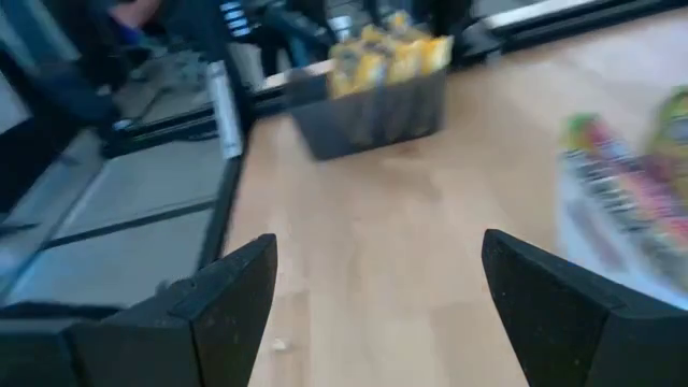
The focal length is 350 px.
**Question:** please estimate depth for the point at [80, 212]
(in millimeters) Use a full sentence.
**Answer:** In camera coordinates, the point at [80, 212] has a depth of 2047 millimeters.

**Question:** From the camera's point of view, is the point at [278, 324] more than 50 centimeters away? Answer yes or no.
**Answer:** no

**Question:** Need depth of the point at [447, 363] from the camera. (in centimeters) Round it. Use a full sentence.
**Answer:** In camera coordinates, the point at [447, 363] has a depth of 24 centimeters.

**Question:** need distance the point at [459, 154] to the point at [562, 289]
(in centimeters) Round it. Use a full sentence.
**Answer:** The point at [459, 154] and the point at [562, 289] are 35 centimeters apart.

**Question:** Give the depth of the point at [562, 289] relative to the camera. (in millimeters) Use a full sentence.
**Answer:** The point at [562, 289] has a depth from the camera of 70 millimeters.

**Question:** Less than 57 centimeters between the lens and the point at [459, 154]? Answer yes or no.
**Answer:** yes

